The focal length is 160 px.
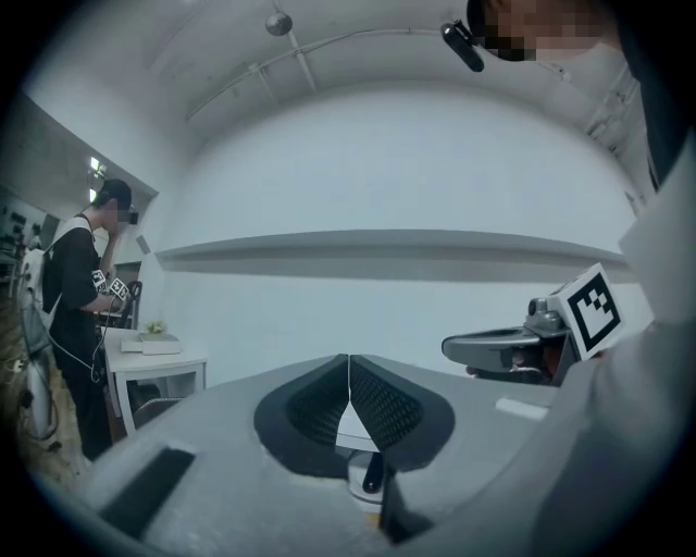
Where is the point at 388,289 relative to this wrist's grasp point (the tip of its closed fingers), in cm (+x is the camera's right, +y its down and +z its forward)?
(16.3, 0.9, 57.2)

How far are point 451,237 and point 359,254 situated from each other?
396 millimetres

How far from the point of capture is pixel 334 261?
765mm

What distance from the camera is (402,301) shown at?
2.158 ft

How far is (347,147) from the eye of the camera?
0.72 metres

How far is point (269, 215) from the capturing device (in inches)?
28.45

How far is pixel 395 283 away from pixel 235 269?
93.0cm

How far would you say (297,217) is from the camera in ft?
2.22

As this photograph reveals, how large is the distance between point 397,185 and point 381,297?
18.47 inches

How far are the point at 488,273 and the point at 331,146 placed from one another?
3.311 ft

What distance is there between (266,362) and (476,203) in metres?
1.17

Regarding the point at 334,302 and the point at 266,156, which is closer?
the point at 334,302

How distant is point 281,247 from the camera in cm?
84.2

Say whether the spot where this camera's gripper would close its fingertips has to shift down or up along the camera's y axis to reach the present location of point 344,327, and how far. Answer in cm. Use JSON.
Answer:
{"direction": "down", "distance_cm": 17.3}

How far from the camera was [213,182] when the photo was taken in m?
0.99

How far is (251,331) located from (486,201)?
1.23 meters

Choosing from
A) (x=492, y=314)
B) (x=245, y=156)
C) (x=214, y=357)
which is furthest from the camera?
(x=245, y=156)

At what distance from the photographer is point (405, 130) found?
0.65m

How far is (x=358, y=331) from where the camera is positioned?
66.9 cm

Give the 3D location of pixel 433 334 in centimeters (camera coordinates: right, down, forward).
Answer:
(34.3, 24.0, 60.0)

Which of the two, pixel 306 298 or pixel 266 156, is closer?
pixel 306 298

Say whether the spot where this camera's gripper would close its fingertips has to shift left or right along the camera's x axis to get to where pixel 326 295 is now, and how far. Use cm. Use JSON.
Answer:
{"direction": "left", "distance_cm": 10.6}

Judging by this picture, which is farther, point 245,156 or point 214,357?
point 245,156

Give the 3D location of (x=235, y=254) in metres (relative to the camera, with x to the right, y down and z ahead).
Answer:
(-0.726, -0.137, 0.930)

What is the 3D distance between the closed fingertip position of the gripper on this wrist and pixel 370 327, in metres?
0.58

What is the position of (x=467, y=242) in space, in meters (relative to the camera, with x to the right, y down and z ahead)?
(0.484, -0.136, 0.580)

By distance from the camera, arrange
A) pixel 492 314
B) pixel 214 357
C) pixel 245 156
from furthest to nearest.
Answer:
pixel 245 156 → pixel 214 357 → pixel 492 314
